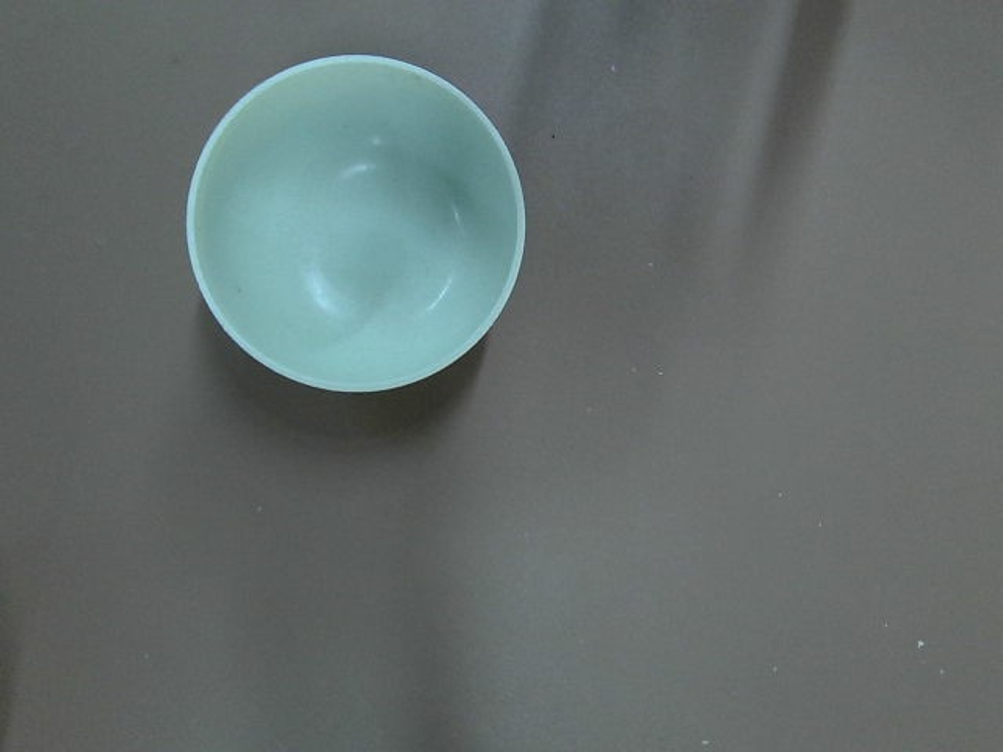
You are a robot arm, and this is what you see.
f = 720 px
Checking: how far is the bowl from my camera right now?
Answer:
341 mm
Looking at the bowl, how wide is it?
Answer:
134 mm
